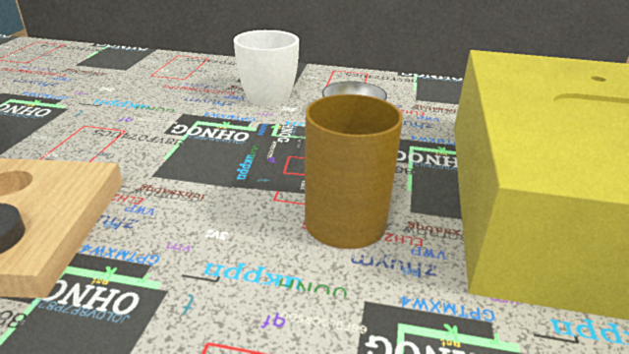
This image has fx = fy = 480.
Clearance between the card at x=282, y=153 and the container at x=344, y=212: 0.008m
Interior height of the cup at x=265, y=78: 0.047m
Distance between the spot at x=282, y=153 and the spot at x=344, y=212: 0.103m
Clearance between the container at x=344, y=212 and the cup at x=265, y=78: 0.127m
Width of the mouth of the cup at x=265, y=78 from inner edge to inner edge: 0.046m
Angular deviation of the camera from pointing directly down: 57 degrees
